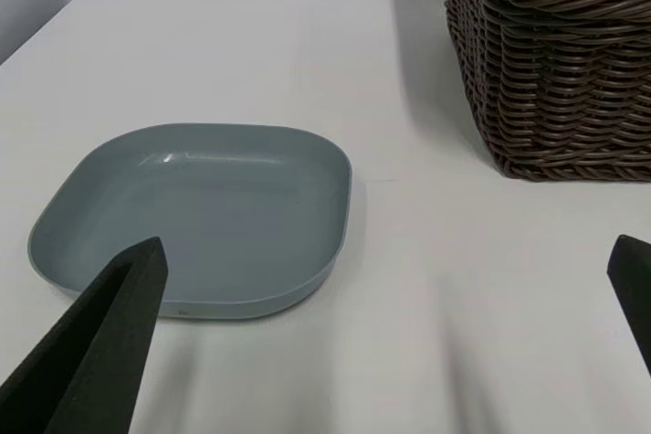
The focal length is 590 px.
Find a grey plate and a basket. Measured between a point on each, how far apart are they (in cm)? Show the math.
Grey plate: at (230, 188), depth ≈ 31.6 cm
Basket: at (645, 48), depth ≈ 26.1 cm
Gap in the image plane ≈ 20.3 cm
Depth gap = 31.6 − 26.1 = 5.5 cm
Distance = √(gap in the image plane² + depth gap²) = √(20.3² + 5.5²) = 21.0 cm
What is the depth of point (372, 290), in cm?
26.3
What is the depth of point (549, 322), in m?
0.250
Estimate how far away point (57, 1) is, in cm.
56.2
